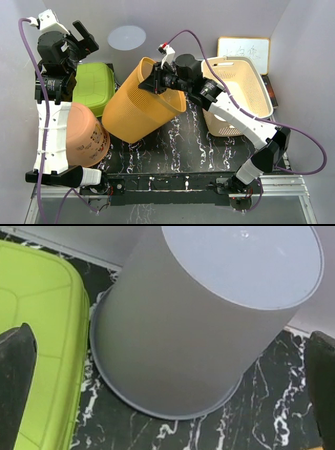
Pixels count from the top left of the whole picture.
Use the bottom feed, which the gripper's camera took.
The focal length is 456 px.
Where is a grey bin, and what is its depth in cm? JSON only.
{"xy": [209, 301], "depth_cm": 44.1}
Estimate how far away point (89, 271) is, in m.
0.734
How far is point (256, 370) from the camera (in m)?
0.726
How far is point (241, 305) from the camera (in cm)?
43.5
